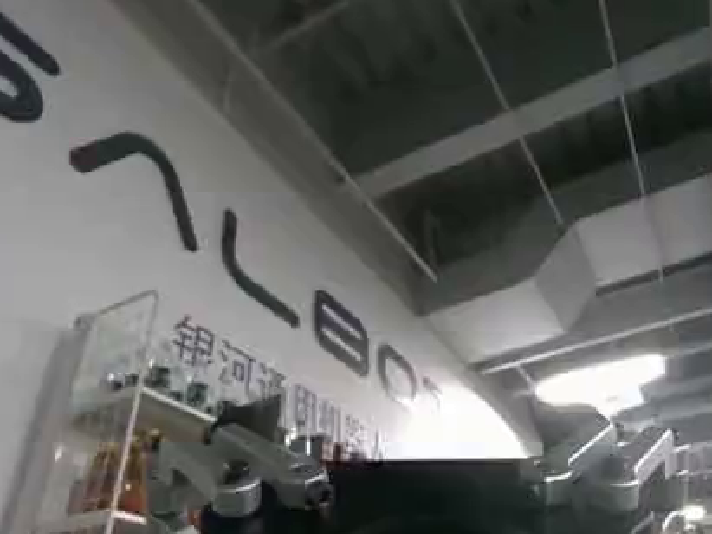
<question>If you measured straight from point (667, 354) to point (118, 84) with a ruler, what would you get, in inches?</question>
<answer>About 84.6 inches</answer>
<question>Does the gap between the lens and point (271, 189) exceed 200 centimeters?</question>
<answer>Nope</answer>
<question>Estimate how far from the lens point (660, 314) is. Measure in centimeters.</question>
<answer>About 200.9 centimeters</answer>
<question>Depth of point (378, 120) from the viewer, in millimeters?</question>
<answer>About 1729 millimeters</answer>
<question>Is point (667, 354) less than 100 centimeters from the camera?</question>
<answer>Nope</answer>
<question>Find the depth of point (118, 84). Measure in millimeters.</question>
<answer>About 1020 millimeters</answer>
